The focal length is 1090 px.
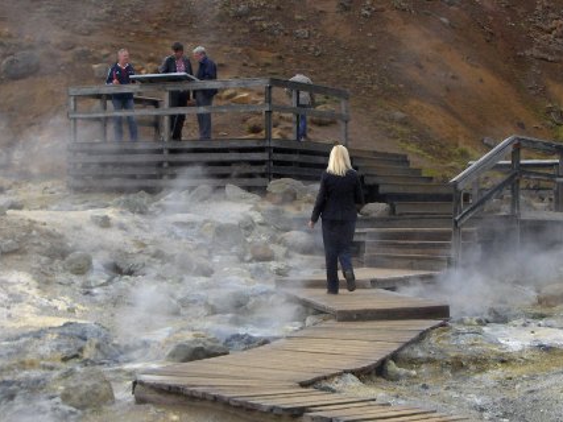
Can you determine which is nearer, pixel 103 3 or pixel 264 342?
pixel 264 342

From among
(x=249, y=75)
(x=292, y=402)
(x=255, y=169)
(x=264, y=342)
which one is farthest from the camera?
(x=249, y=75)

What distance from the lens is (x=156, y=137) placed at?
49.6 ft

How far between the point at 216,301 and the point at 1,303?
174 cm

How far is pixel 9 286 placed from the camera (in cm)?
879

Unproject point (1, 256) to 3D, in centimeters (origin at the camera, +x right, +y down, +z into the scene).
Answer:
(-244, 40, 946)

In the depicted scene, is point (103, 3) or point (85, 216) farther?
point (103, 3)

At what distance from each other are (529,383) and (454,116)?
729 inches

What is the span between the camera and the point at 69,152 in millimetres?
14834

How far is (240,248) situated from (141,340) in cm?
352

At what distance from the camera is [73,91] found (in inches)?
580

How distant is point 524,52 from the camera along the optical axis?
95.5 feet

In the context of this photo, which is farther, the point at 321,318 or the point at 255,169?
the point at 255,169

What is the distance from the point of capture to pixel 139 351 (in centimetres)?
757

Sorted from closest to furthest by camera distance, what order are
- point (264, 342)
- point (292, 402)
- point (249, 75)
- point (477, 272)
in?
point (292, 402) → point (264, 342) → point (477, 272) → point (249, 75)

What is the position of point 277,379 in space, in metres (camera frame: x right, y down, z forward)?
(-0.02, 0.92, 5.95)

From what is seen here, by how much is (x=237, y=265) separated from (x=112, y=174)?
4.30 meters

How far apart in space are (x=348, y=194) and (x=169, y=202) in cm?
449

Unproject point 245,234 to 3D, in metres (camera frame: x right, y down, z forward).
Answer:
(-0.38, 0.25, 11.71)

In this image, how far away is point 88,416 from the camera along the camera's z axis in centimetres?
584

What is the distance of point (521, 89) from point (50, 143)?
45.2 feet

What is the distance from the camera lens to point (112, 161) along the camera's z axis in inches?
569

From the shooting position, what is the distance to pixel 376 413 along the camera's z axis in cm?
513
